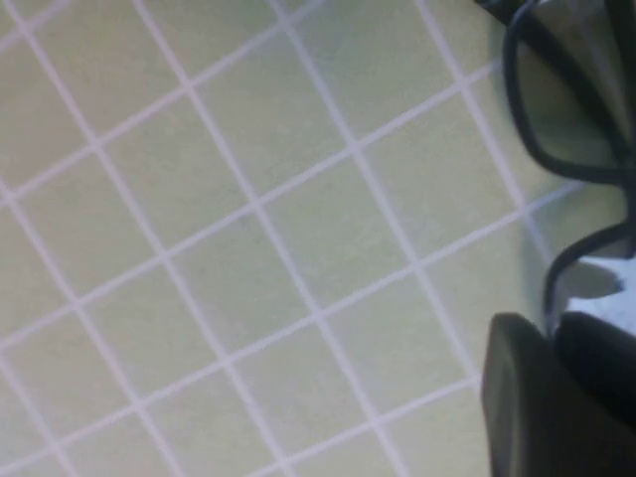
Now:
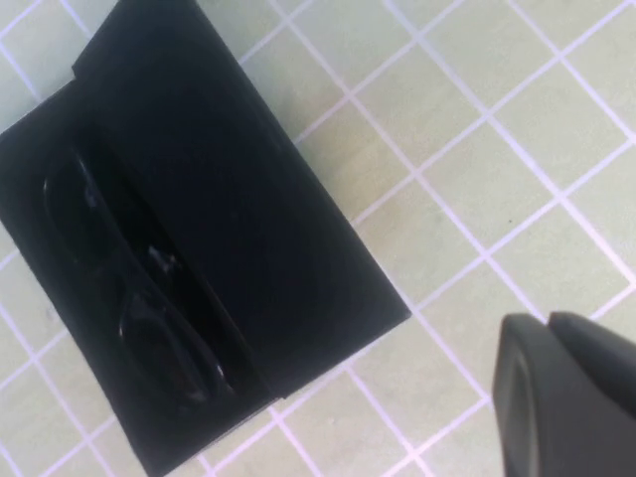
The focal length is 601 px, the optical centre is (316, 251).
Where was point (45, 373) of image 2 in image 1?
out of view
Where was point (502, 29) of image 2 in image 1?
out of view
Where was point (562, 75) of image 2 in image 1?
out of view
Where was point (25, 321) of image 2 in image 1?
out of view
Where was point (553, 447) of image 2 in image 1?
on the gripper
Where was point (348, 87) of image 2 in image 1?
out of view
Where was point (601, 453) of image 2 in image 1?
on the gripper
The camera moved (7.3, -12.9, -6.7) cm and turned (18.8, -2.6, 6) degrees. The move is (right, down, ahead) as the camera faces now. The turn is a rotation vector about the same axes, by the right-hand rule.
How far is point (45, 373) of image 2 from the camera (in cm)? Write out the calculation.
Match in image 1: out of view, so can't triangulate
Estimated depth ≈ 29.4 cm
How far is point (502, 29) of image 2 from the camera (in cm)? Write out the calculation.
Match in image 1: out of view, so can't triangulate
Estimated depth ≈ 28.1 cm
